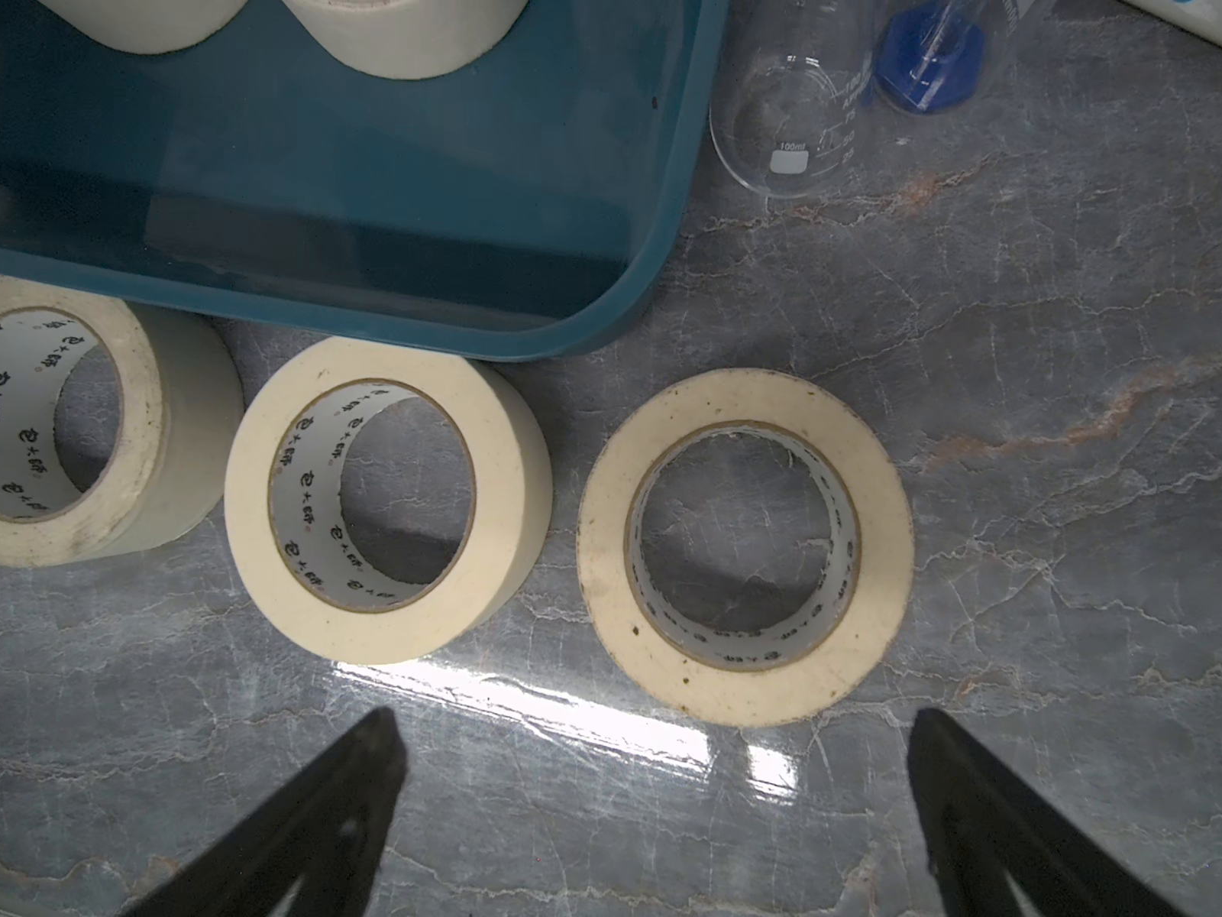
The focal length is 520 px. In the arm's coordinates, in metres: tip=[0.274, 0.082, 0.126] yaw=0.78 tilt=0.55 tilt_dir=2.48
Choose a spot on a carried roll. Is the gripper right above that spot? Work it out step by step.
Carried roll: pixel (357, 616)
Spot straight below the gripper: (673, 619)
Gap right in the image ≈ -0.115 m
Gap up in the image ≈ 0.000 m
Image right, in the arm's axes = (cos(yaw), sin(yaw)) = (cos(0.78), sin(0.78)) = (0.711, 0.703)
Image up, in the arm's axes = (-sin(yaw), cos(yaw)) = (-0.703, 0.711)
Move = gap right × image right + gap up × image up = -0.115 × (0.711, 0.703) + 0.000 × (-0.703, 0.711) = (-0.082, -0.081) m
New position = tip + move = (0.274, 0.082) + (-0.082, -0.081) = (0.192, 0.001) m
Distance to move = √((-0.082)² + (-0.081)²) = 0.115 m
Lined up (within 0.02 m)? 0.115 ≥ 0.02, so no
